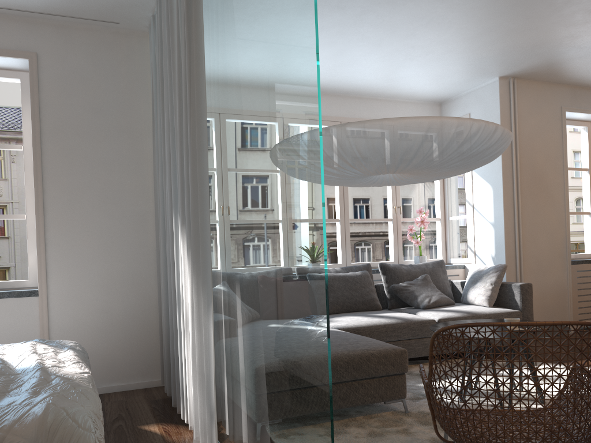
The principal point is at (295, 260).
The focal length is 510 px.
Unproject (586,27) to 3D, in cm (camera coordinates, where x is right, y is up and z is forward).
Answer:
(241, 193, 423)

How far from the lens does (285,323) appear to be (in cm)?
172

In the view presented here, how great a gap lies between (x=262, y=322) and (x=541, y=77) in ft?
16.2

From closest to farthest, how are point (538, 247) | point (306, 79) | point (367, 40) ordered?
1. point (306, 79)
2. point (367, 40)
3. point (538, 247)

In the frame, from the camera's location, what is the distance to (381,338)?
4131 millimetres

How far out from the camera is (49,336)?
3742mm

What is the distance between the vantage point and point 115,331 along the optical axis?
3.92m

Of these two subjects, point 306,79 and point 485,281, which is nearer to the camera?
point 306,79

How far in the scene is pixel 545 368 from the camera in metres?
1.83

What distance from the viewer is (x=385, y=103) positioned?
595 cm

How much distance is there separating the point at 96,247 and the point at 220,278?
176 cm

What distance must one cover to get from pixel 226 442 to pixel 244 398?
48 cm

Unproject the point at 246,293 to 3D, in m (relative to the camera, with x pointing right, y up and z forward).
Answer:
(-0.20, -0.14, 2.13)

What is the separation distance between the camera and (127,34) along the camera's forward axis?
13.0 ft

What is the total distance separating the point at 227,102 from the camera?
2.29m

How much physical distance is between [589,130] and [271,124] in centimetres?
585

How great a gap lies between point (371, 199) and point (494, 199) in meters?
49.5

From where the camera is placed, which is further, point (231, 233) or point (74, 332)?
point (74, 332)

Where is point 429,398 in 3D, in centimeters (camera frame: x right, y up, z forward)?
(55, -57, 211)

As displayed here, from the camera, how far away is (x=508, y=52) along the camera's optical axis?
470 cm

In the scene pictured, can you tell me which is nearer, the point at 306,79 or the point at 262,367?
the point at 306,79

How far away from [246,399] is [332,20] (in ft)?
9.96

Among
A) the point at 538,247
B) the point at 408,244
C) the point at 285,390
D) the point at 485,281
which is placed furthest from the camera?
the point at 408,244
